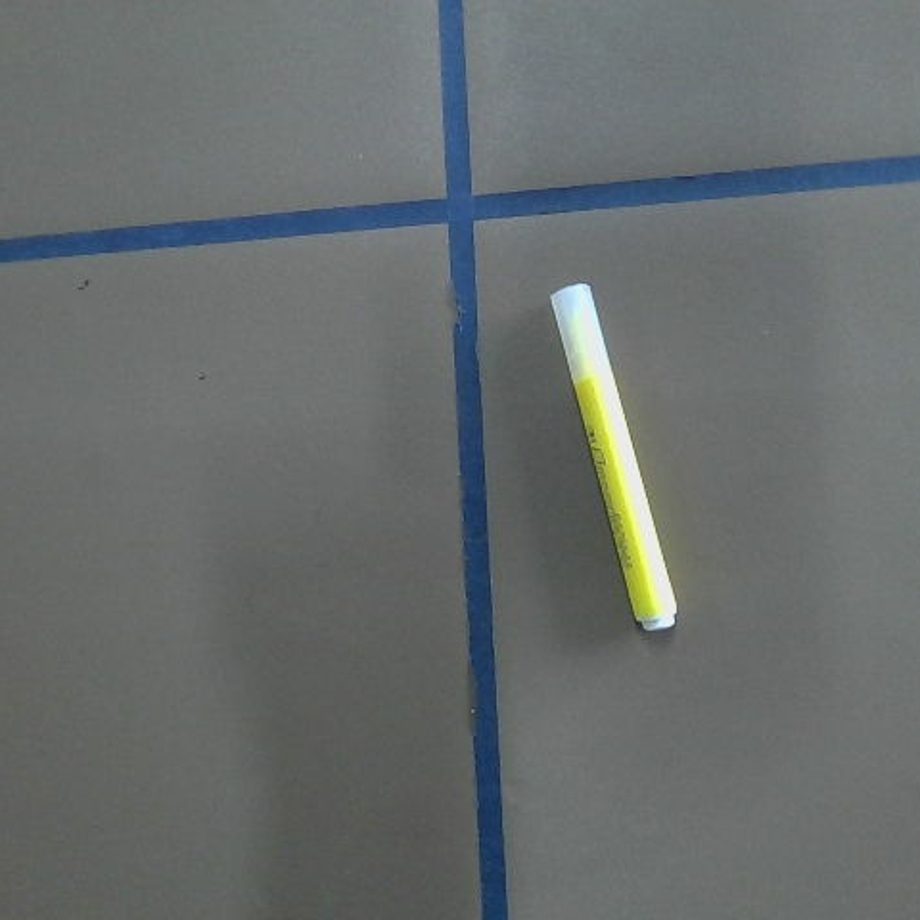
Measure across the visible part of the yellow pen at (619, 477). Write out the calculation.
Physical size ~ 13.3 cm
Endpoints: (567, 286), (660, 628)
Apparent size = sqrt((660 - 567)**2 + (628 - 286)**2) = 354 px
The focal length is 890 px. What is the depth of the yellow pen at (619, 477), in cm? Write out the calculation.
Distance = focal length * physical size / apparent size = 890 * 13.3 / 354 = 33.4 cm
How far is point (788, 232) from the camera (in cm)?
34.1
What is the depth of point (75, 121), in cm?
37.5
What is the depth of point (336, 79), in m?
0.363
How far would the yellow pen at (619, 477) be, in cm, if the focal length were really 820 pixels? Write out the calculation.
Distance = focal length * physical size / apparent size = 820 * 13.3 / 354 = 30.8 cm
